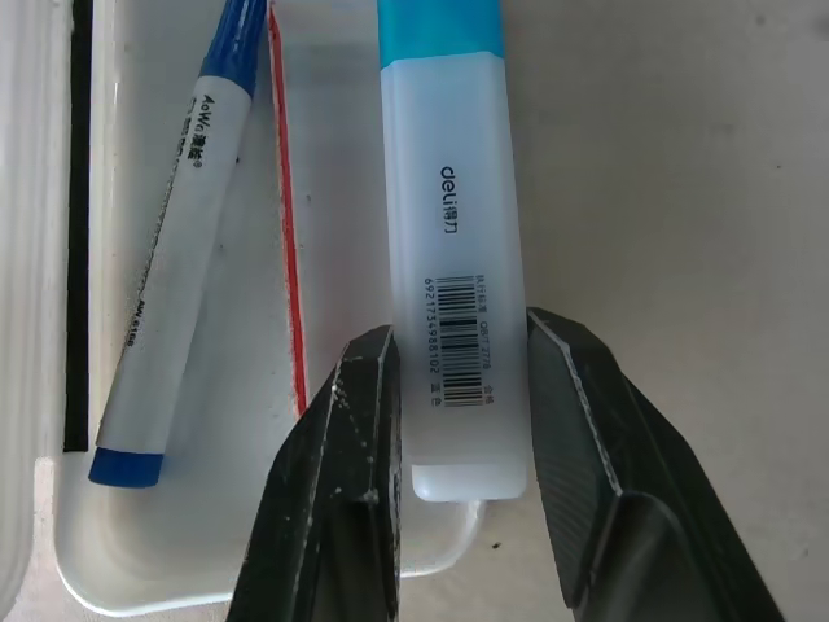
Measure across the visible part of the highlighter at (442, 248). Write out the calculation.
Real size ≈ 2.5 cm
Edges: (390, 252), (519, 244)
Size in the image = sqrt((519 - 390)^2 + (252 - 244)^2) = 129 px
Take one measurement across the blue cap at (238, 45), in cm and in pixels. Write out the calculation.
Real size ≈ 1.1 cm
Edges: (213, 41), (256, 48)
Size in the image = sqrt((256 - 213)^2 + (48 - 41)^2) = 44 px
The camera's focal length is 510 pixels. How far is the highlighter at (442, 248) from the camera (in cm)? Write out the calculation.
Distance from the camera = focal length * real size / size in the image = 510 * 2.5 / 129 = 9.9 cm
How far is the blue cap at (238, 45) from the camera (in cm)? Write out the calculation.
Distance from the camera = focal length * real size / size in the image = 510 * 1.1 / 44 = 12.8 cm
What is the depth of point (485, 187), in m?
0.094
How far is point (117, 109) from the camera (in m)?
0.130
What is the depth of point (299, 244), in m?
0.120
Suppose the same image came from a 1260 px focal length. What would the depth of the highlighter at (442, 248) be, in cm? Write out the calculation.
Distance from the camera = focal length * real size / size in the image = 1260 * 2.5 / 129 = 24.4 cm
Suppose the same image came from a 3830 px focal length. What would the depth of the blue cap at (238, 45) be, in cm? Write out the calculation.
Distance from the camera = focal length * real size / size in the image = 3830 * 1.1 / 44 = 95.8 cm
